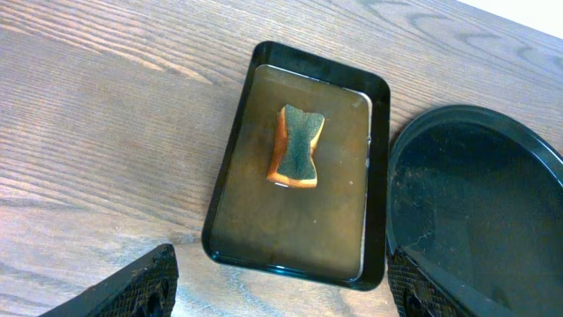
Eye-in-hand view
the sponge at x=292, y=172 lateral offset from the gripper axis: 1.0 cm to the right.
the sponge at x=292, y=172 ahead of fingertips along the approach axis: 20.6 cm.
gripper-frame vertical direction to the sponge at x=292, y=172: Down.
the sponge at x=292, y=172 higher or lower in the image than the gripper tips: Higher.
